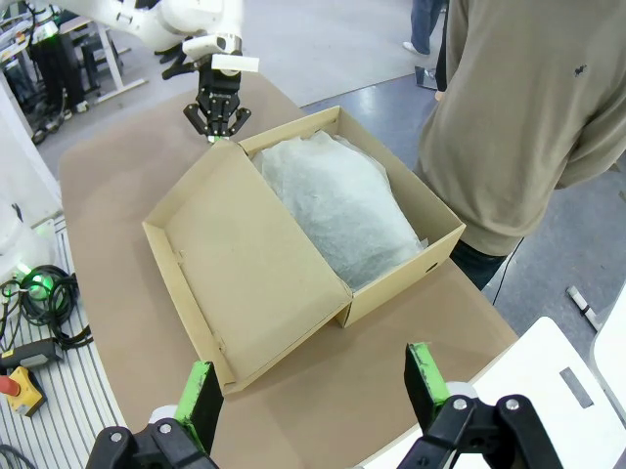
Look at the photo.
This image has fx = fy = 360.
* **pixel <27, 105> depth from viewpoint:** 2135 millimetres
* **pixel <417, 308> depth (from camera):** 521 millimetres
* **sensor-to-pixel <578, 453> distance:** 304 millimetres
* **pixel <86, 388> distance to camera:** 556 millimetres
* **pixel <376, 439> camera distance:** 421 millimetres
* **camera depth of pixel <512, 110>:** 403 millimetres
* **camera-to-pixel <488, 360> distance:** 479 millimetres
